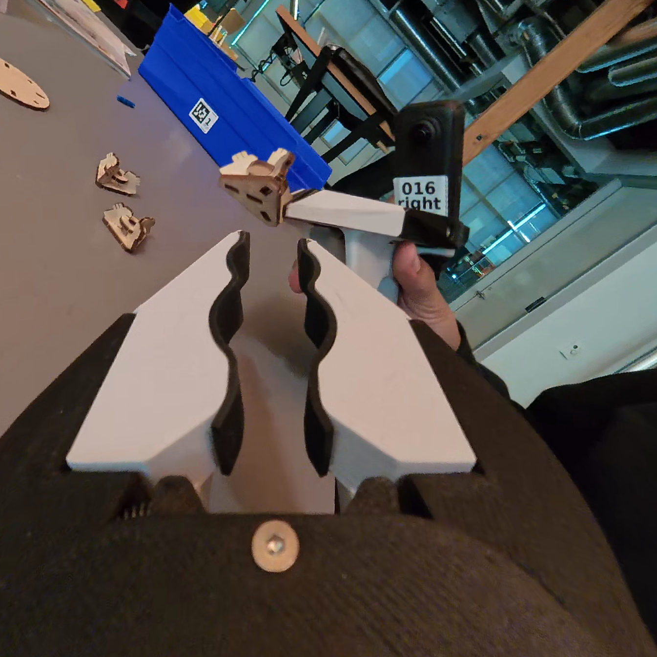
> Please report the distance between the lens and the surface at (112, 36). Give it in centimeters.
51.9 centimeters
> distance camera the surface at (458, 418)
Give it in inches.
3.0 inches
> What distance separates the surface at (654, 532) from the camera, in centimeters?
23.8 centimeters
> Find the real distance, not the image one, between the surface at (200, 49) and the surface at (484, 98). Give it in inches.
213.9 inches
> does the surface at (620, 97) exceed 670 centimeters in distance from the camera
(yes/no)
No
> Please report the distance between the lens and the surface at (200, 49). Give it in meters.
0.472 meters
